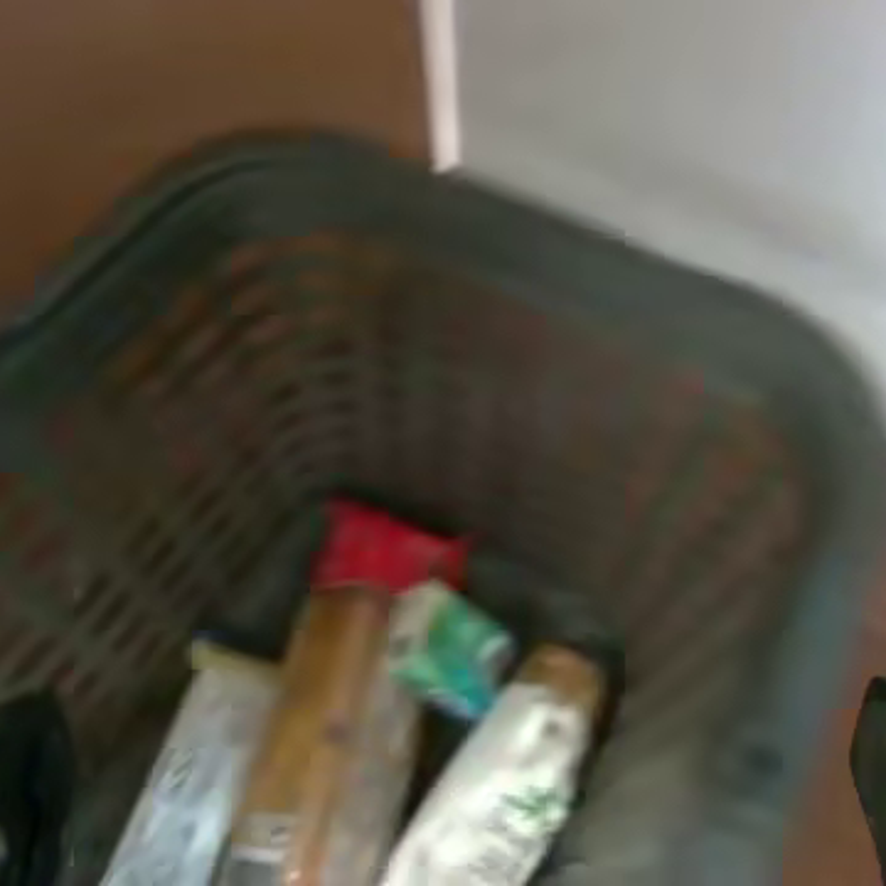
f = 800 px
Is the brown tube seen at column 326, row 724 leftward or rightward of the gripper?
Should be left.
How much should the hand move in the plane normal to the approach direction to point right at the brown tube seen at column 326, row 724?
It's 0.072 m left and 0.229 m down in the gripper's frame.
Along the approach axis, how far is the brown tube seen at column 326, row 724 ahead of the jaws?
Estimated 0.226 m.
